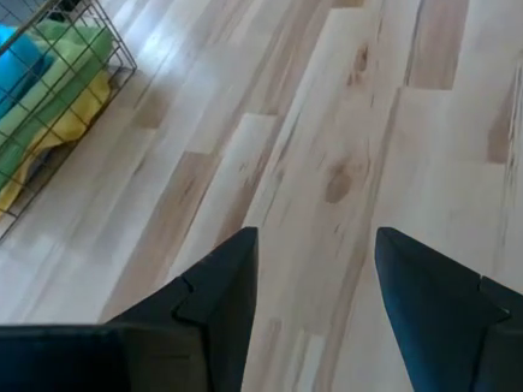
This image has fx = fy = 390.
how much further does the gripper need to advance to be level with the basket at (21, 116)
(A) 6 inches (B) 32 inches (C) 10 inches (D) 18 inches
C

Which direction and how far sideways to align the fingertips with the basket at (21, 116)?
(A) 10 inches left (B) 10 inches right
A

